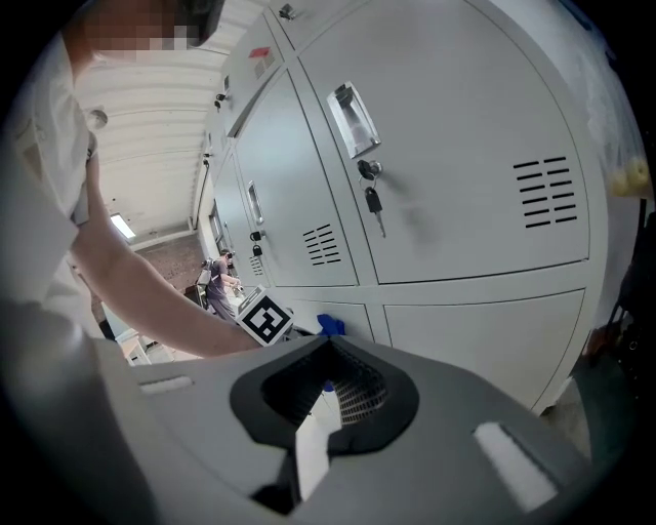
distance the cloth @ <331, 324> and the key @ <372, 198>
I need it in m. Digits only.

0.228

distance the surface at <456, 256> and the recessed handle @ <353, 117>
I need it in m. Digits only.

0.201

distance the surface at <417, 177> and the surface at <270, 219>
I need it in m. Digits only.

0.292

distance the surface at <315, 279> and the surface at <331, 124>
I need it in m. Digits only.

0.250

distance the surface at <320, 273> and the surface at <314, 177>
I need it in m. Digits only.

0.158

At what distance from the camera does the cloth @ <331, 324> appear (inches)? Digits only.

10.9

